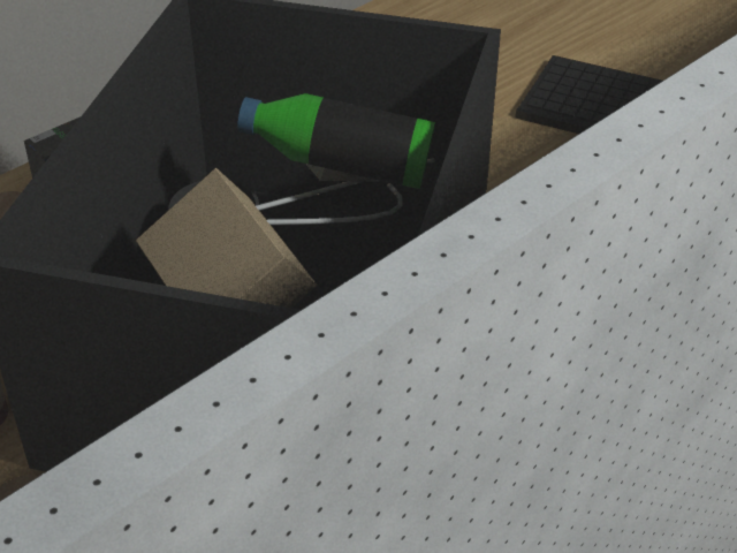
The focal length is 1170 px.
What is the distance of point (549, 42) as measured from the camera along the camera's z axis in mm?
1441

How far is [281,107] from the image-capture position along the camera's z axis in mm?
972

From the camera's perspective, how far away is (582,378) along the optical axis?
1.322 feet

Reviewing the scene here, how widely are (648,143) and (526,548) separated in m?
0.17

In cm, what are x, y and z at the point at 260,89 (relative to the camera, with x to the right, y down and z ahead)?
(-10.4, -18.0, 112.1)

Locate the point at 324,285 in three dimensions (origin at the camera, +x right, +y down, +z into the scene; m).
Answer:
(-0.042, 0.008, 1.098)

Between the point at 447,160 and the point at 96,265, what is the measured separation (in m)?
0.31

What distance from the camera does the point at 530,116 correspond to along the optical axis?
1.30m

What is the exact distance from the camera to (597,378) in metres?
0.41

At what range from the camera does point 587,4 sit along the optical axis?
1.51 meters

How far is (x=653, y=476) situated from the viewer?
0.52 metres

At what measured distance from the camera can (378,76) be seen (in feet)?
3.54

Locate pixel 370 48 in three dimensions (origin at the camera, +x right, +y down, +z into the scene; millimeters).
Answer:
(2, -207, 1062)

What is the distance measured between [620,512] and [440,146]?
645 millimetres

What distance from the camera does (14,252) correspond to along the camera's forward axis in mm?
832

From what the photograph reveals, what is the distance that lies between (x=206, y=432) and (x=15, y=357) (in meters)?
0.62

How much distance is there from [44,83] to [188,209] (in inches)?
26.52
